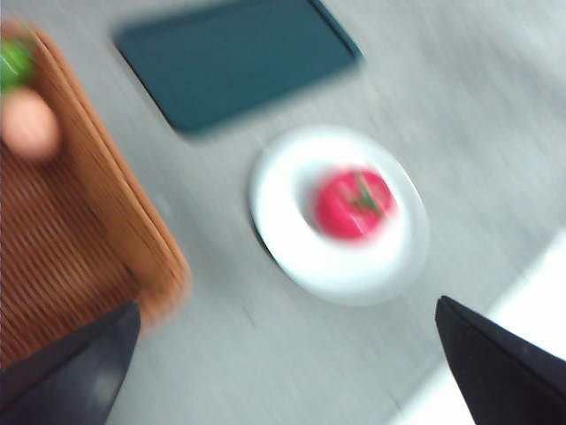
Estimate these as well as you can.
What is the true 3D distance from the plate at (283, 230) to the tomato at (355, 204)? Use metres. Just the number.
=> 0.078
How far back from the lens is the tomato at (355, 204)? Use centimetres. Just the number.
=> 37.4
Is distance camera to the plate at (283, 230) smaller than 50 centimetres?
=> Yes.
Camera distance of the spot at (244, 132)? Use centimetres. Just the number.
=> 43.8
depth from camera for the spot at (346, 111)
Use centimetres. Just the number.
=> 48.8
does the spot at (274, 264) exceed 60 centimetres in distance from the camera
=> No.
